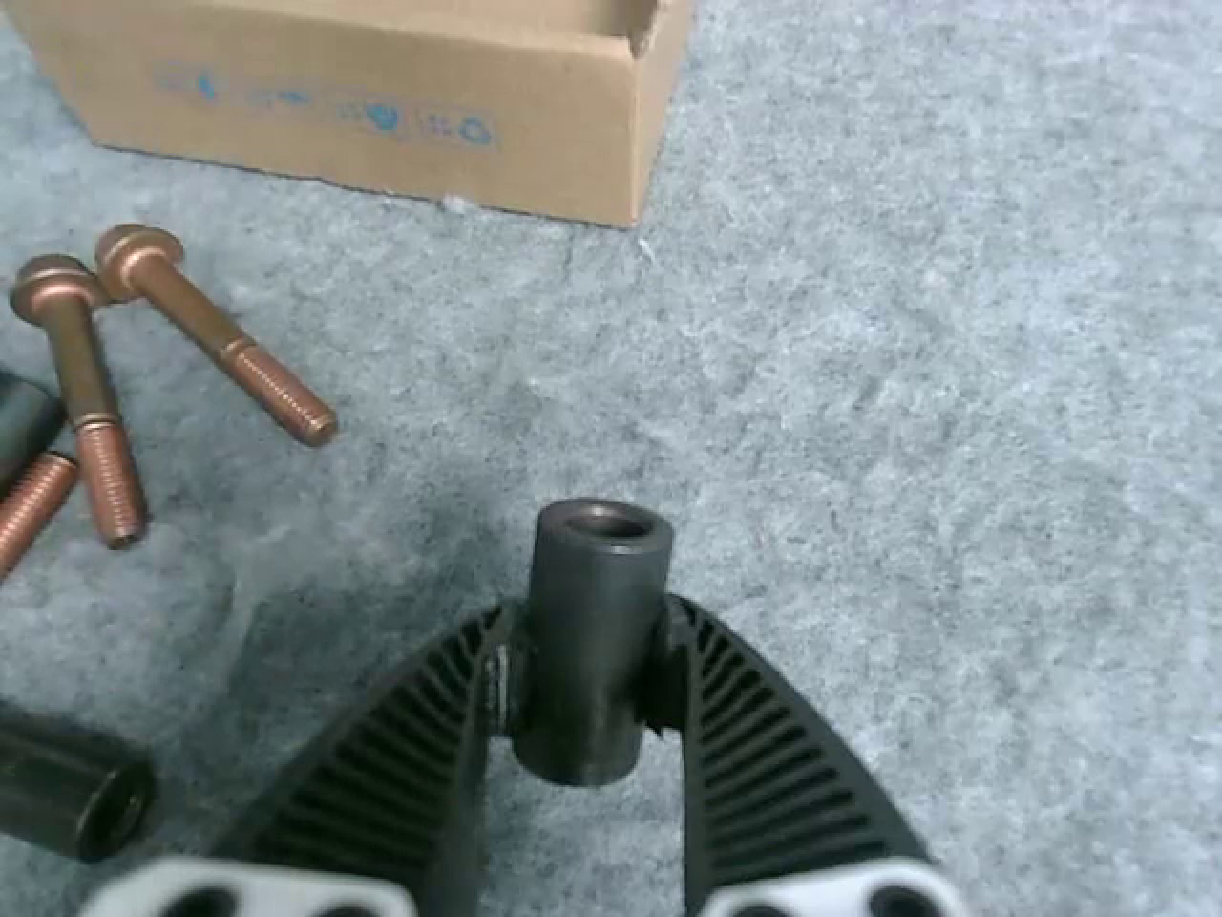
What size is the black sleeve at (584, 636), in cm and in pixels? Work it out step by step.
Physical size: about 4.0 cm
Opposite edges: (560, 784), (608, 500)
Apparent size = sqrt((608 - 560)^2 + (784 - 500)^2) = 288 px
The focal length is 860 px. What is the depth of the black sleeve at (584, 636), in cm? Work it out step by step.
Depth = focal length * physical size / apparent size = 860 * 4.0 / 288 = 11.9 cm
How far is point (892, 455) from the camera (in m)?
0.19
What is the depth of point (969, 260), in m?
0.21
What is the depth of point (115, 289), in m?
0.20
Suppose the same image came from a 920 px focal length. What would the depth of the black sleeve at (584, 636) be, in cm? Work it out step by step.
Depth = focal length * physical size / apparent size = 920 * 4.0 / 288 = 12.8 cm
